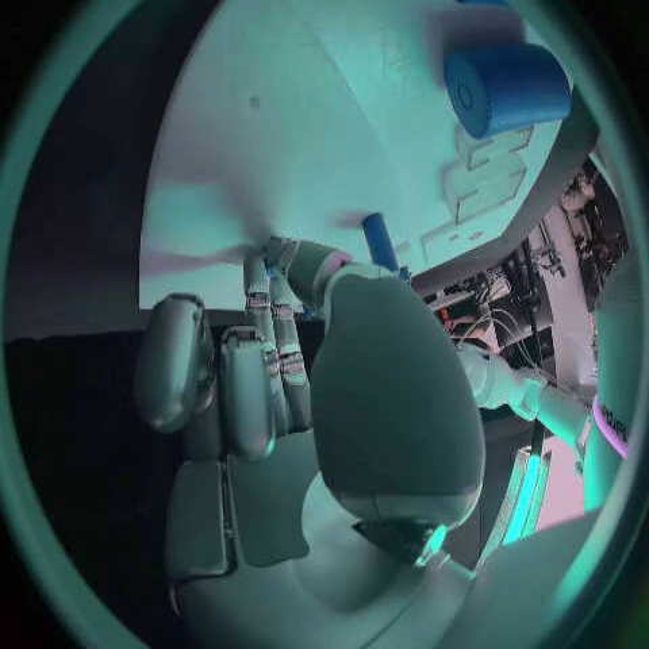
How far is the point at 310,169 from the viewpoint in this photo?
91 millimetres

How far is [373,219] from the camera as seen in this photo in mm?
127

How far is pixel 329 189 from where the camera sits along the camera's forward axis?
108 millimetres

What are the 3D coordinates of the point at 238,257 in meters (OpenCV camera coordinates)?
(-0.071, -0.046, 0.145)

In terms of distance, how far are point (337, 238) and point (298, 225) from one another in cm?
4.5

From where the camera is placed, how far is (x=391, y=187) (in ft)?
0.376

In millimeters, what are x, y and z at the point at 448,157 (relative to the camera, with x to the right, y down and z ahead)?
(92, -96, 89)

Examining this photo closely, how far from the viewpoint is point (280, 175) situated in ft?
0.291

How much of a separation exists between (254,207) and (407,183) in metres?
0.112

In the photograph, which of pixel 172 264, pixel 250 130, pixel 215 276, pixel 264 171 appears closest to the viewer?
pixel 250 130

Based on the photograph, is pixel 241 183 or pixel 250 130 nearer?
pixel 250 130

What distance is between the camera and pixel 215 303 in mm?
204

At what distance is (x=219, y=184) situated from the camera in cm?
8.0

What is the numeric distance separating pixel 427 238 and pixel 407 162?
118mm

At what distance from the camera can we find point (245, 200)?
0.097 meters

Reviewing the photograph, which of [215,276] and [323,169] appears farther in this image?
[215,276]

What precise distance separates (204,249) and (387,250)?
0.139 metres

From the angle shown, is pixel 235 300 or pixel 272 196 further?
pixel 235 300

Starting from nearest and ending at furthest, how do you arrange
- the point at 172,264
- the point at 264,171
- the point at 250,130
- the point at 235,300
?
the point at 250,130 → the point at 264,171 → the point at 172,264 → the point at 235,300

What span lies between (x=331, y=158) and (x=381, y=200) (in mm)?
58

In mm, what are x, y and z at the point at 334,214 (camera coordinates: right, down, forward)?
(11, -68, 131)

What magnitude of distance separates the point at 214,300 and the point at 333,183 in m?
0.174

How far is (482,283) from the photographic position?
1002 mm
